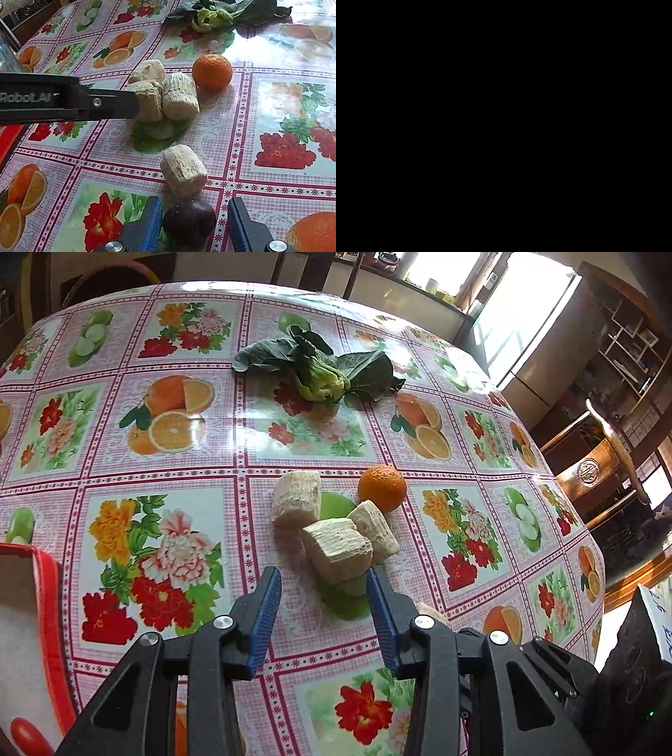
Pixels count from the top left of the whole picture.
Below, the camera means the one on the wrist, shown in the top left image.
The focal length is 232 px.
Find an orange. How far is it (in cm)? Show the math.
Pixel: (212, 72)
Endpoints: (205, 54), (220, 91)
Size in pixels = √((220 - 205)² + (91 - 54)²) = 40 px
Physical size ≈ 3.4 cm
Depth = focal length × physical size / size in pixels = 232 × 3.4 / 40 = 19.7 cm
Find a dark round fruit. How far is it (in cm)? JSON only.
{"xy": [189, 219], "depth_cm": 11.2}
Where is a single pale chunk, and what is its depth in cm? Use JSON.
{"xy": [183, 170], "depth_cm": 12.8}
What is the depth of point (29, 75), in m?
0.07
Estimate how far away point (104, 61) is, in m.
0.29
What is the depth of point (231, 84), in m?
0.20
